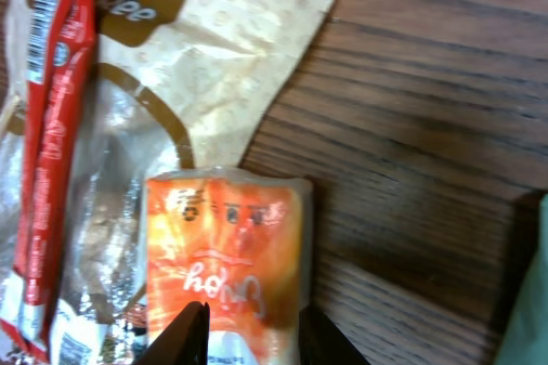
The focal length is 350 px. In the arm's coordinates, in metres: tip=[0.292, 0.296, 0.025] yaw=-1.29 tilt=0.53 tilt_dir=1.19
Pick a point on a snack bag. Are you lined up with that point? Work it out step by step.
Snack bag: at (230, 216)
Where the gripper would land: (265, 312)
Offset right in the image ≈ -0.011 m
Offset up in the image ≈ 0.027 m
Image right, in the arm's axes = (cos(yaw), sin(yaw)) = (cos(-1.29), sin(-1.29)) = (0.277, -0.961)
Image up, in the arm's axes = (-sin(yaw), cos(yaw)) = (0.961, 0.277)
Move = offset right × image right + offset up × image up = -0.011 × (0.277, -0.961) + 0.027 × (0.961, 0.277) = (0.023, 0.018) m
Target = tip + move = (0.292, 0.296) + (0.023, 0.018) = (0.315, 0.314) m
Distance to move = √(0.023² + 0.018²) = 0.029 m
Lined up (within 0.02 m)? 0.029 ≥ 0.02, so no
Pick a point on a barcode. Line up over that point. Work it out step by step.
Barcode: at (76, 352)
Where the gripper would land: (265, 312)
Offset right in the image ≈ -0.085 m
Offset up in the image ≈ -0.035 m
Image right, in the arm's axes = (cos(yaw), sin(yaw)) = (cos(-1.29), sin(-1.29)) = (0.277, -0.961)
Image up, in the arm's axes = (-sin(yaw), cos(yaw)) = (0.961, 0.277)
Move = offset right × image right + offset up × image up = -0.085 × (0.277, -0.961) + (-0.035) × (0.961, 0.277) = (-0.057, 0.072) m
Target = tip + move = (0.292, 0.296) + (-0.057, 0.072) = (0.235, 0.368) m
Distance to move = √((-0.057)² + 0.072²) = 0.092 m
Already lined up (within 0.02 m)? 0.092 ≥ 0.02, so no
